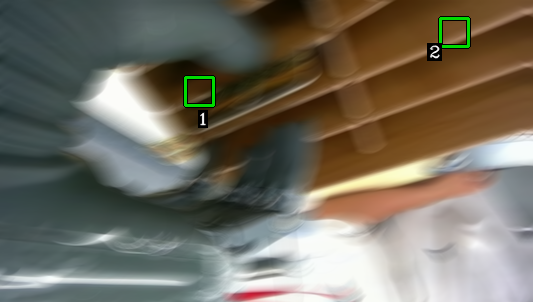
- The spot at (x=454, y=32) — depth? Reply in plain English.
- It's about 0.129 m away.
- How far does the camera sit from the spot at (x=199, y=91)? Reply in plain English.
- Around 0.161 m.
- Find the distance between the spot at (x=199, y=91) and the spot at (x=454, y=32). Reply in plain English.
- Close to 0.131 m.
